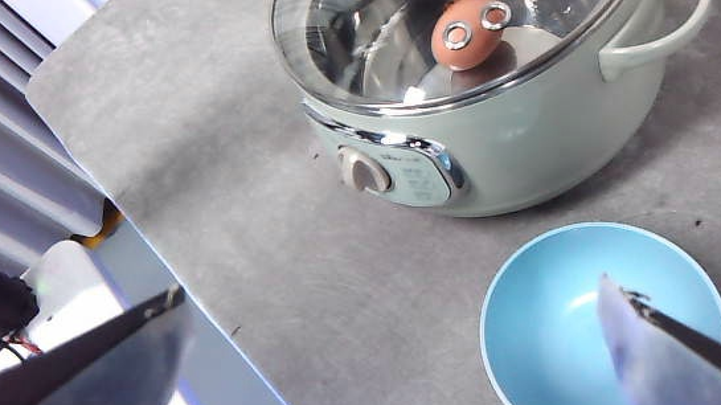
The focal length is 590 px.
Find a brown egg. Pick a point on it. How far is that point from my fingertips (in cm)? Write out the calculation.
Where the fingertips would meet: at (400, 302), depth ≈ 13.4 cm
Brown egg: at (462, 43), depth ≈ 33.2 cm
Forward = object depth − fingertip depth = 33.2 − 13.4 = 19.8 cm
Right of the fingertips ≈ 3.4 cm
Down from the fingertips ≈ -10.6 cm
Distance = √(forward² + right² + down²) = √(19.8² + 3.4² + (-10.6)²) = 22.7 cm
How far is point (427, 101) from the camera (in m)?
0.315
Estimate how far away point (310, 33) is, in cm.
41.2
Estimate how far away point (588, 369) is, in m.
0.339
